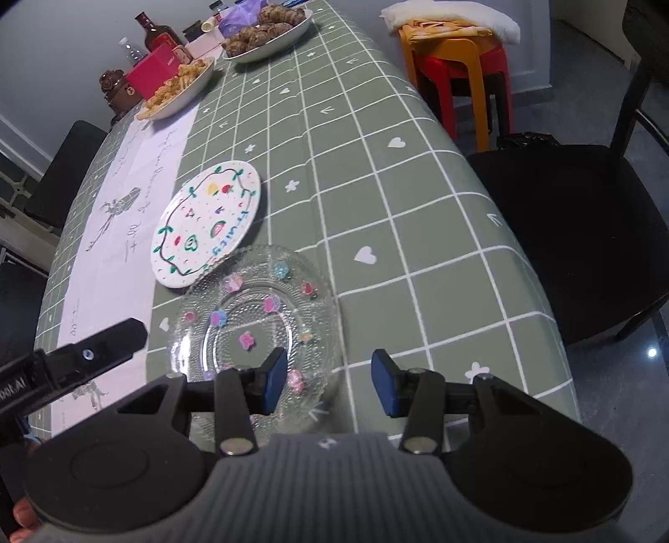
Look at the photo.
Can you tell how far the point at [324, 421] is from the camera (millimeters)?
179 mm
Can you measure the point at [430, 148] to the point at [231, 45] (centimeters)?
45.0 cm
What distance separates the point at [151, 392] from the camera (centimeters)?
7.7 cm
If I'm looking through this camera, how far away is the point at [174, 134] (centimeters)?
45.1 cm
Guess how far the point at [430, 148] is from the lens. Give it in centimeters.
22.8 cm
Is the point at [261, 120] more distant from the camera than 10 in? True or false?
True
